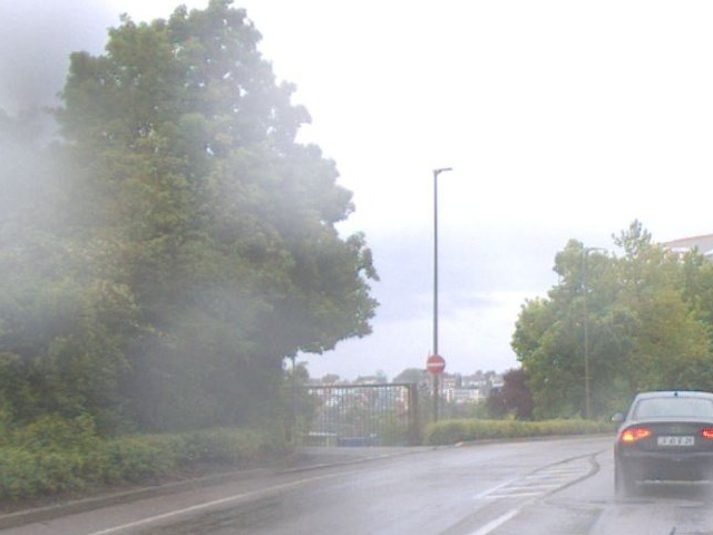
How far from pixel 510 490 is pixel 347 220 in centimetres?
1450

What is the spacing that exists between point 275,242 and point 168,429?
6.86 meters

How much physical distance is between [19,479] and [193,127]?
1482 cm

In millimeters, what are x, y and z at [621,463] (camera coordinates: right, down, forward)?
(3570, 2529, 24110)

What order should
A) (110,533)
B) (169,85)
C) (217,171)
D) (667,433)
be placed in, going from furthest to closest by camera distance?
(169,85)
(217,171)
(667,433)
(110,533)

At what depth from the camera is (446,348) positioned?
5648 cm

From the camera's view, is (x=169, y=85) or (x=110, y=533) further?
(x=169, y=85)

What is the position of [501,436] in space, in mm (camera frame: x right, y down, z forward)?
(4826, 5343, 59807)

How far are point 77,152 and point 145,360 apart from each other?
6.03 meters

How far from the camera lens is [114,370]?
25.4 metres

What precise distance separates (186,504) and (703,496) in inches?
265

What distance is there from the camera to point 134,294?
2517cm

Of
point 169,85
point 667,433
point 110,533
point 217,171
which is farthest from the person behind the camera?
point 169,85

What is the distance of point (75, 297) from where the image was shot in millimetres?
23497

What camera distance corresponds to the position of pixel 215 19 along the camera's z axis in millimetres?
38182

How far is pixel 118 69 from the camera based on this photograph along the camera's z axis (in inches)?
1440

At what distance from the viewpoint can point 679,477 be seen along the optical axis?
23927mm

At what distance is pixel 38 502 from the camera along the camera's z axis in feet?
66.6

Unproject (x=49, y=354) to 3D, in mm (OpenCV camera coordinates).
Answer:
(-3881, 1082, 23734)

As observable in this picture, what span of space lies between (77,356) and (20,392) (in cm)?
146

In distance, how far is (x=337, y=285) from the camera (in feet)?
121

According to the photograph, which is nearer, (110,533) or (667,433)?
(110,533)
